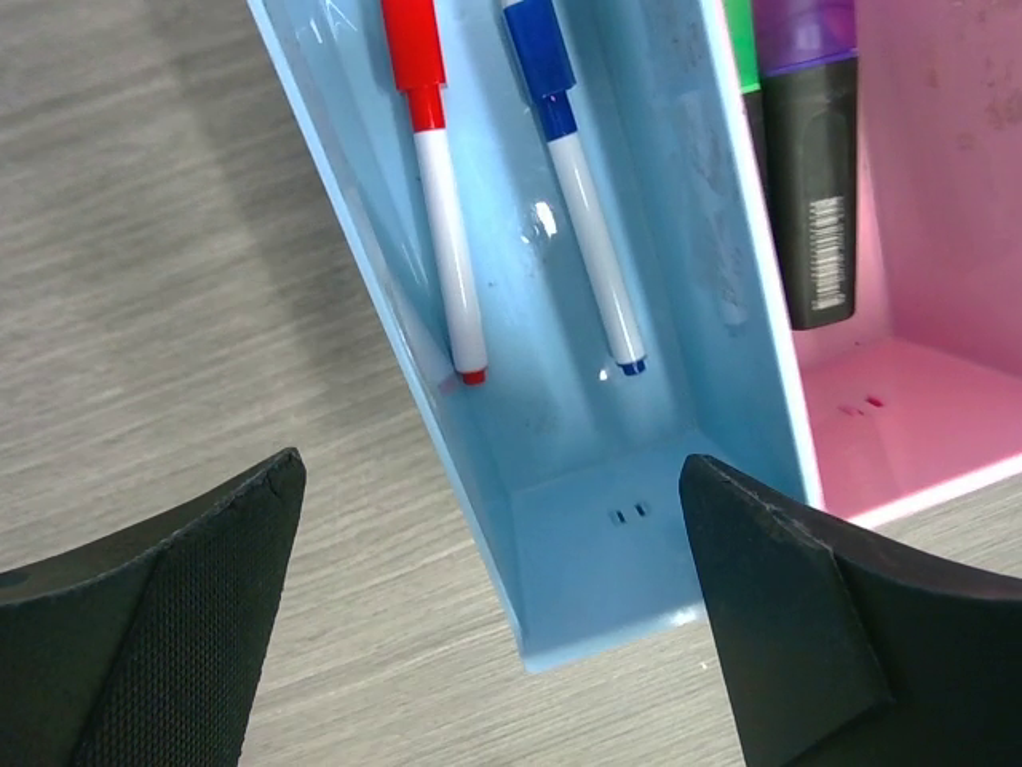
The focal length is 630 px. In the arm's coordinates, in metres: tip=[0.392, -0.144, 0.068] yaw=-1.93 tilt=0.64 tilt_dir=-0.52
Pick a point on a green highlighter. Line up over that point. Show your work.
Green highlighter: pixel (746, 55)
Going straight down, the gripper lands at: (481, 406)
Error right in the picture ≈ 0.069 m
Error up in the picture ≈ 0.100 m
Picture right, in the arm's axes = (cos(yaw), sin(yaw)) = (cos(-1.93), sin(-1.93)) = (-0.352, -0.936)
Picture up, in the arm's axes = (-sin(yaw), cos(yaw)) = (0.936, -0.352)
Move = error right × picture right + error up × picture up = 0.069 × (-0.352, -0.936) + 0.100 × (0.936, -0.352) = (0.069, -0.100) m
Goal = tip + move = (0.392, -0.144) + (0.069, -0.100) = (0.461, -0.244) m
Distance to move = √(0.069² + (-0.100)²) = 0.121 m
Lined up already (within 0.02 m)? 0.121 ≥ 0.02, so no
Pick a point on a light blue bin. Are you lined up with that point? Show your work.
Light blue bin: pixel (562, 454)
Going straight down, the gripper lands at: (481, 406)
Error right in the picture ≈ 0.027 m
Error up in the picture ≈ -0.018 m
Picture right, in the arm's axes = (cos(yaw), sin(yaw)) = (cos(-1.93), sin(-1.93)) = (-0.352, -0.936)
Picture up, in the arm's axes = (-sin(yaw), cos(yaw)) = (0.936, -0.352)
Move = error right × picture right + error up × picture up = 0.027 × (-0.352, -0.936) + (-0.018) × (0.936, -0.352) = (-0.026, -0.019) m
Goal = tip + move = (0.392, -0.144) + (-0.026, -0.019) = (0.366, -0.163) m
Distance to move = √((-0.026)² + (-0.019)²) = 0.032 m
Lined up (within 0.02 m)? 0.032 ≥ 0.02, so no
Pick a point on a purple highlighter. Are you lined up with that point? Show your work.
Purple highlighter: pixel (807, 43)
Going straight down, the gripper lands at: (481, 406)
Error right in the picture ≈ 0.084 m
Error up in the picture ≈ 0.102 m
Picture right, in the arm's axes = (cos(yaw), sin(yaw)) = (cos(-1.93), sin(-1.93)) = (-0.352, -0.936)
Picture up, in the arm's axes = (-sin(yaw), cos(yaw)) = (0.936, -0.352)
Move = error right × picture right + error up × picture up = 0.084 × (-0.352, -0.936) + 0.102 × (0.936, -0.352) = (0.066, -0.115) m
Goal = tip + move = (0.392, -0.144) + (0.066, -0.115) = (0.458, -0.259) m
Distance to move = √(0.066² + (-0.115)²) = 0.133 m
Lined up (within 0.02 m)? 0.133 ≥ 0.02, so no
